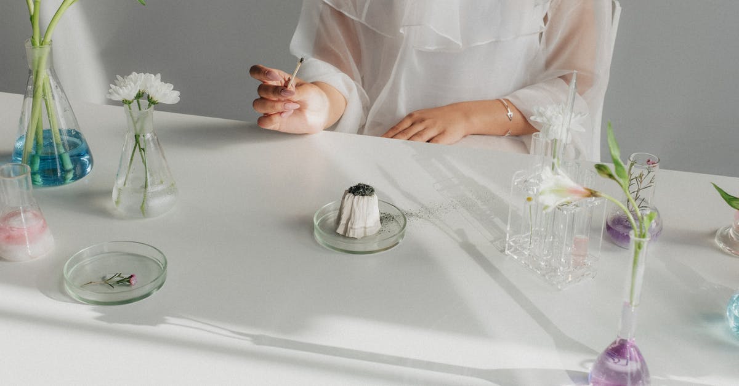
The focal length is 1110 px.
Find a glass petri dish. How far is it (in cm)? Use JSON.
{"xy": [111, 265], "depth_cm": 110.5}
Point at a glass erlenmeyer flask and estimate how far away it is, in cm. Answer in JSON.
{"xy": [143, 168], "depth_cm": 117.8}
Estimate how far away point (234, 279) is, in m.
1.084
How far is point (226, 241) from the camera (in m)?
1.145
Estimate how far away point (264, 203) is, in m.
1.217
